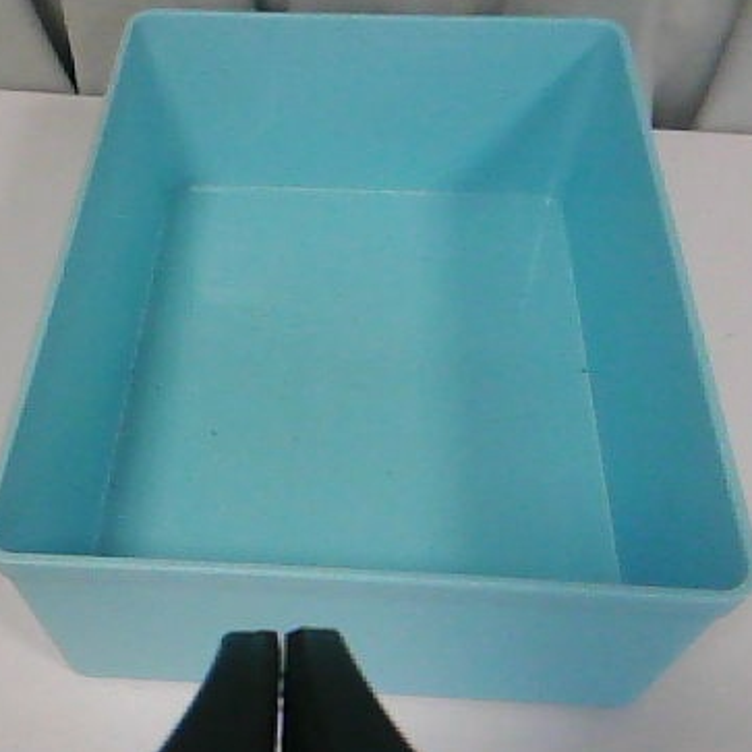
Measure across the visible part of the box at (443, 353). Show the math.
Real span ~ 23.3 cm
Opposite edges: (43, 331), (706, 369)
Span in the image = sqrt((706 - 43)**2 + (369 - 331)**2) = 664 px
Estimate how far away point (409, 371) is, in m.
0.484
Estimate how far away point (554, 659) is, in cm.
34.8
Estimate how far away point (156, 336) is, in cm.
50.0
